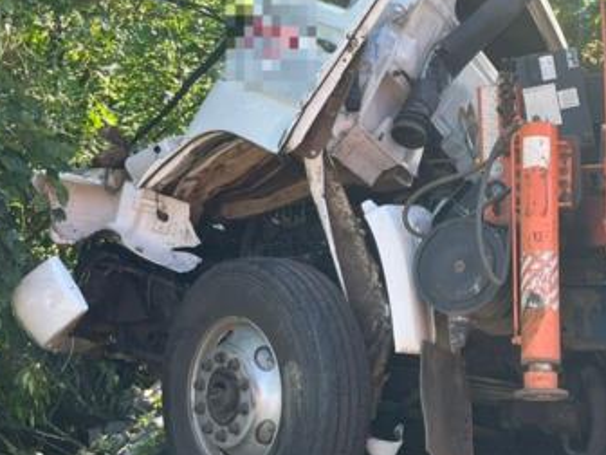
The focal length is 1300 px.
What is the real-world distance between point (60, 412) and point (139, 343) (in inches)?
41.2

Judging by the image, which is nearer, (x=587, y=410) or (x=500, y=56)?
(x=587, y=410)

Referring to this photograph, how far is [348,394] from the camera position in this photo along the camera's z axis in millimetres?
4890

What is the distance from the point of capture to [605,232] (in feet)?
15.5

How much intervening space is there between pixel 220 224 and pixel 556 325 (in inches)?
79.8

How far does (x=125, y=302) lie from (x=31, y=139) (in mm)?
1008

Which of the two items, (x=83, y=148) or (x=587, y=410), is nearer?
(x=587, y=410)

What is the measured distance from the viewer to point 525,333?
453 centimetres

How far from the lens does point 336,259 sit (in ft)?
16.9

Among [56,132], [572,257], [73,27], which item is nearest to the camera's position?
[572,257]

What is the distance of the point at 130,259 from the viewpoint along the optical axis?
6.04m

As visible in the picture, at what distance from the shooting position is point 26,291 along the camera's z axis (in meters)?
5.60

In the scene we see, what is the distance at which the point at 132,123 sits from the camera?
779 cm

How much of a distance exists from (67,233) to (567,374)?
90.2 inches

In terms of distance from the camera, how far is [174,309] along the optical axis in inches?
237

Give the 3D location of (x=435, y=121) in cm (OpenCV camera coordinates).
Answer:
(56, -44, 543)

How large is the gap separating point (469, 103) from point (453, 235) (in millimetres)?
648

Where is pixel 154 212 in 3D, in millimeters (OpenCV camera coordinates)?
(-647, -67, 5809)

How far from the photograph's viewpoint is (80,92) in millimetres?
6965

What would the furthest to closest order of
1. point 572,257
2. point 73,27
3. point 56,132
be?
point 73,27
point 56,132
point 572,257

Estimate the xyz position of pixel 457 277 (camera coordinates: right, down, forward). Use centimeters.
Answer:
(57, 18, 481)

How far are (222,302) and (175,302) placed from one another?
2.44ft
